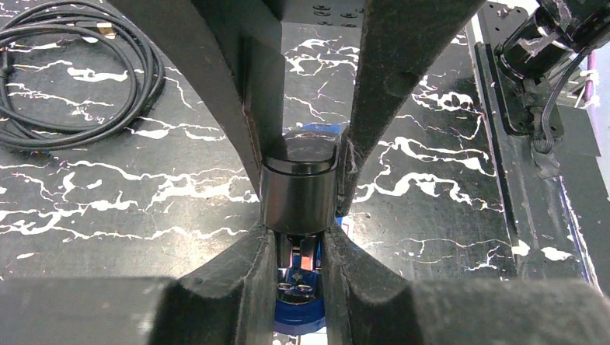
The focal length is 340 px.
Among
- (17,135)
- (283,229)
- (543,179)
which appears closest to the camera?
(283,229)

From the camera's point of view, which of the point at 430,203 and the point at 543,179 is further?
the point at 543,179

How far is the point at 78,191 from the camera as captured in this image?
0.892 feet

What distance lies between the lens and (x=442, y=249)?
0.304 metres

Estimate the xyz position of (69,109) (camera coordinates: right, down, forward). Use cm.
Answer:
(-21.1, -5.7, 29.9)

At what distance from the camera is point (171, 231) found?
27.1 cm

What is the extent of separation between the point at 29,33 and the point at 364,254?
0.373 m

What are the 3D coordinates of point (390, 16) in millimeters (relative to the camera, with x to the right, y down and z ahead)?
(17, -30, 65)

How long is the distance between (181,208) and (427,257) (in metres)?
0.219

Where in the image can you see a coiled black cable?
(152,70)

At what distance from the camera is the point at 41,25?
0.308m

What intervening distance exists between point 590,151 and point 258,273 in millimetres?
454

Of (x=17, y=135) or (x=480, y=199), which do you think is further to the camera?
(x=480, y=199)

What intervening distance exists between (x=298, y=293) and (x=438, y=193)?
24.0 centimetres

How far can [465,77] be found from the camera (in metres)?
0.394

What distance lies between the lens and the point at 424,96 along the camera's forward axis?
0.371m

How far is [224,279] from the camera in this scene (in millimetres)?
77

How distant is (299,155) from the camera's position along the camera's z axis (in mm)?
115
